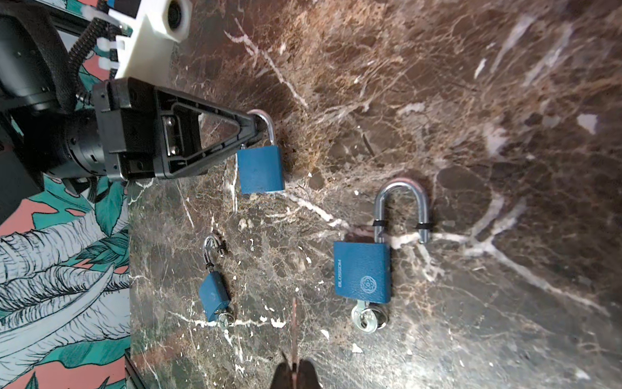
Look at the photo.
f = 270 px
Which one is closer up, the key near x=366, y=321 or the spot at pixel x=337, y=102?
The key near x=366, y=321.
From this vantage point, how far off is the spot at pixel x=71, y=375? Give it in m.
0.555 meters.
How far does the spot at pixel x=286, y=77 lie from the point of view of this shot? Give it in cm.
24.5 centimeters.
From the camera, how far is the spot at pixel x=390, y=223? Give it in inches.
6.9 inches.
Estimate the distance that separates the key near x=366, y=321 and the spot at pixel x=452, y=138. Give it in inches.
4.5 inches.
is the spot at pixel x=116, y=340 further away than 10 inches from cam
Yes.
